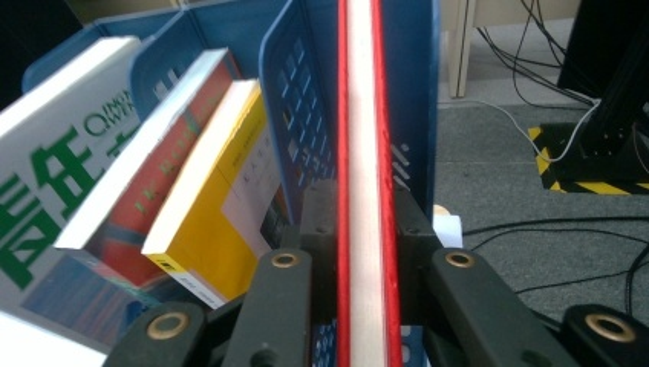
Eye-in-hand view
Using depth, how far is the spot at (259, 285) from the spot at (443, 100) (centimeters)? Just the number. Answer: 160.4
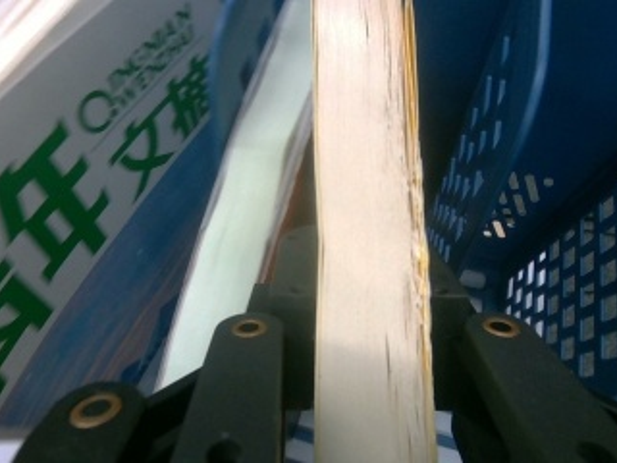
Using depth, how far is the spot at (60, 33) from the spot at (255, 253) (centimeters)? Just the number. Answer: 9.7
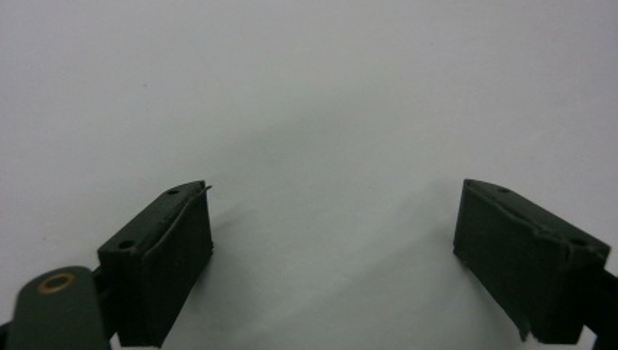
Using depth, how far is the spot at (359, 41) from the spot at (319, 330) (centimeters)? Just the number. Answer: 12.6
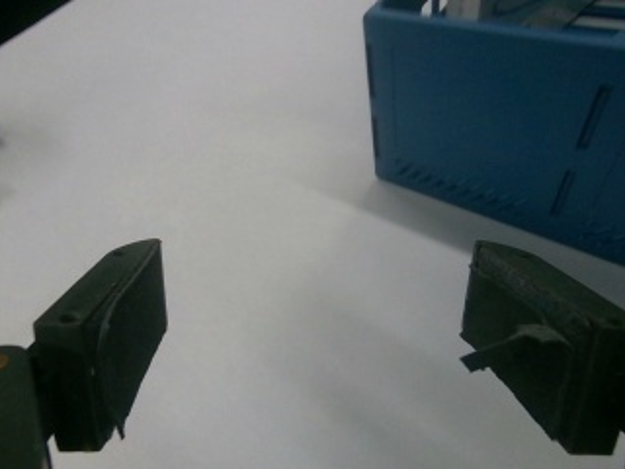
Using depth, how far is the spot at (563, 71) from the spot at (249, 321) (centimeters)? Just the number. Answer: 15.0
